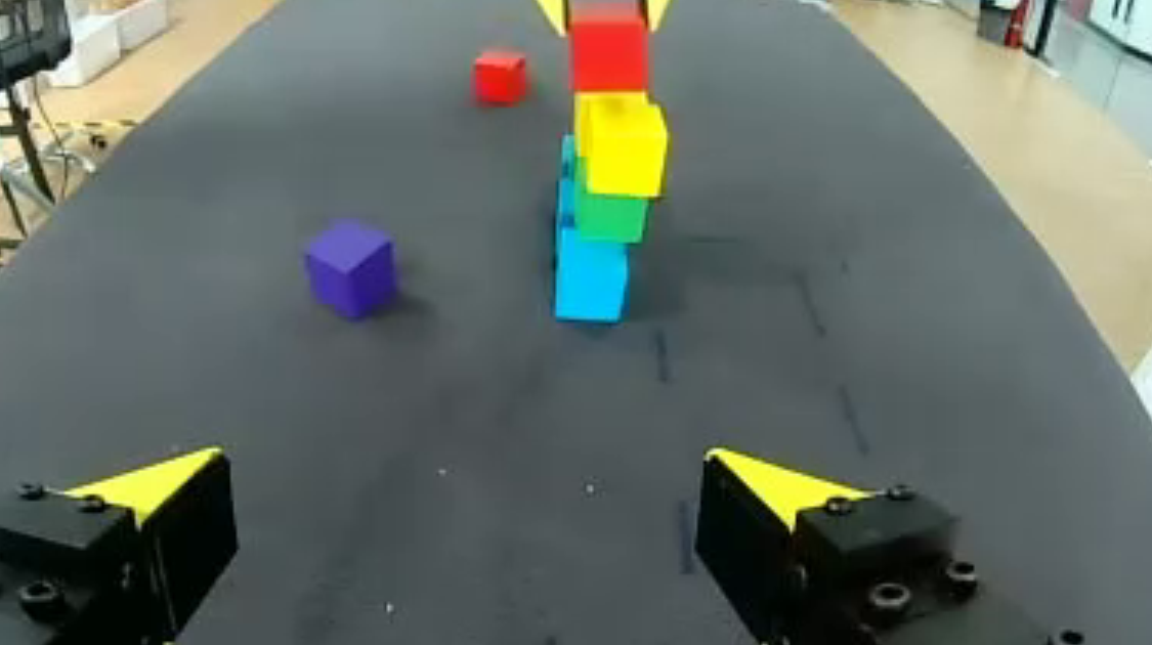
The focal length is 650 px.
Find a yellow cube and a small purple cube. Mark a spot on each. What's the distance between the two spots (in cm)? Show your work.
Yellow cube: pixel (625, 130), depth ≈ 25.7 cm
Small purple cube: pixel (351, 262), depth ≈ 28.2 cm
Difference across the image ≈ 12.8 cm
Depth difference = 28.2 − 25.7 = 2.5 cm
Distance = √(difference across the image² + depth difference²) = √(12.8² + 2.5²) = 13.0 cm
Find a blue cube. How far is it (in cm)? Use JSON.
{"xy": [588, 293], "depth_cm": 28.7}
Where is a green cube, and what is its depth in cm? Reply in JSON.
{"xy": [603, 216], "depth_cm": 27.2}
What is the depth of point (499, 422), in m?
0.248
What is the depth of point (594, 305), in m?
0.289
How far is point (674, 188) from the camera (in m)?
0.382
